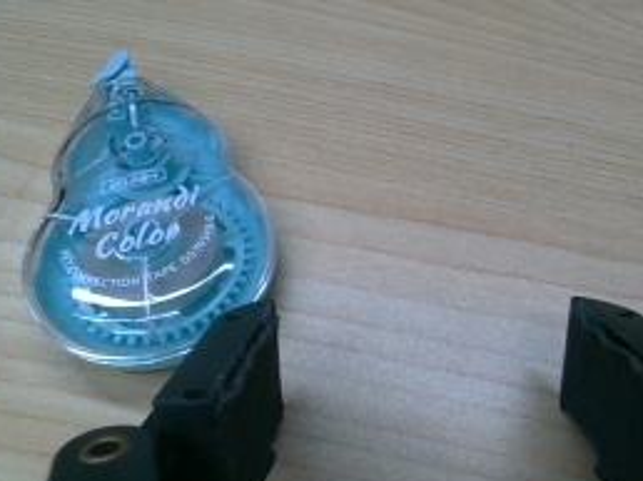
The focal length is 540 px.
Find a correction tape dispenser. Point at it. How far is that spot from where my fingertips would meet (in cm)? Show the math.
Where the fingertips would meet: pixel (418, 330), depth ~ 11.2 cm
Correction tape dispenser: pixel (150, 255), depth ~ 10.8 cm
Ahead = object depth - fingertip depth = 10.8 - 11.2 = -0.4 cm
Right of the fingertips ~ -5.4 cm
Down from the fingertips ~ -1.5 cm
Total distance = sqrt(ahead**2 + right**2 + down**2) = sqrt((-0.4)**2 + (-5.4)**2 + (-1.5)**2) = 5.6 cm
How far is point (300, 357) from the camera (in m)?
0.12
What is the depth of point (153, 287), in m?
0.11
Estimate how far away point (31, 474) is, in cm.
10.2
